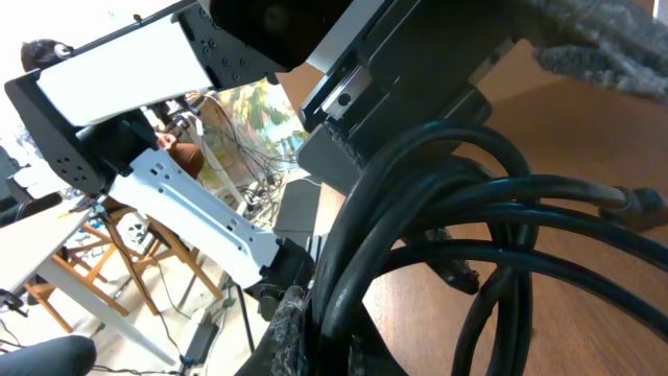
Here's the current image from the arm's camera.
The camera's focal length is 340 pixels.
**Can you see whether the spot at pixel <270, 157> or the spot at pixel <389, 114> is farther from the camera?**
The spot at pixel <270, 157>.

**From where this photo was taken, how far away is the spot at pixel <259, 208>, in mm?**
2728 mm.

**From where this photo was taken, how far away is the spot at pixel <464, 256>, in mm?**
98 mm.

**depth check: the spot at pixel <36, 311> vs the spot at pixel <644, 278>, which is farther**
The spot at pixel <36, 311>.

